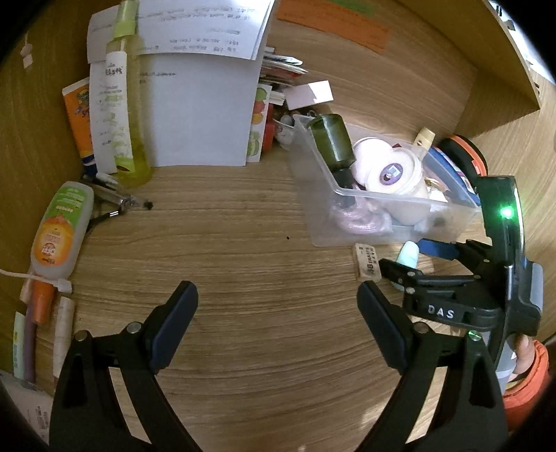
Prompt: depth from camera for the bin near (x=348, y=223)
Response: It's about 7.2 in away.

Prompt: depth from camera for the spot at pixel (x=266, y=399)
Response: It's about 4.2 in away.

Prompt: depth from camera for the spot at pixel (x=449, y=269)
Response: It's about 8.6 in away.

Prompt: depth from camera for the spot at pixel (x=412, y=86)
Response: It's about 12.4 in away.

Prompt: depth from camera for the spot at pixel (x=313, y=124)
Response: It's about 7.7 in away.

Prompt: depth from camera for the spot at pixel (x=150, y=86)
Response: It's about 6.7 in away.

